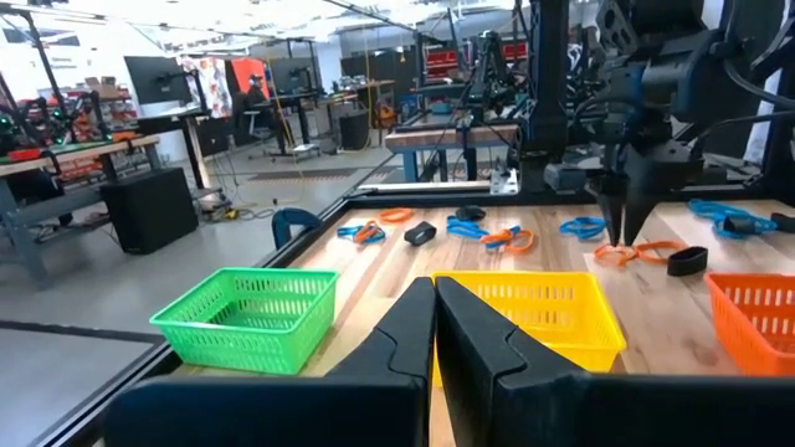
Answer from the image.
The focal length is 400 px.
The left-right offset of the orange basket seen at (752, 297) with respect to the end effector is 10.7 inches right.
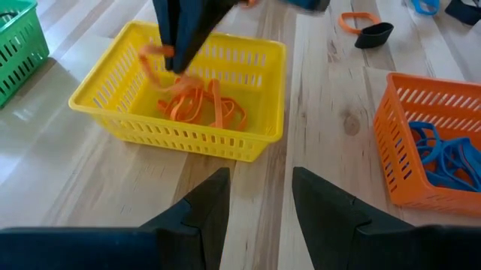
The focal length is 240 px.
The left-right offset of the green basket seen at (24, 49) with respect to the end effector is 8.9 inches left.
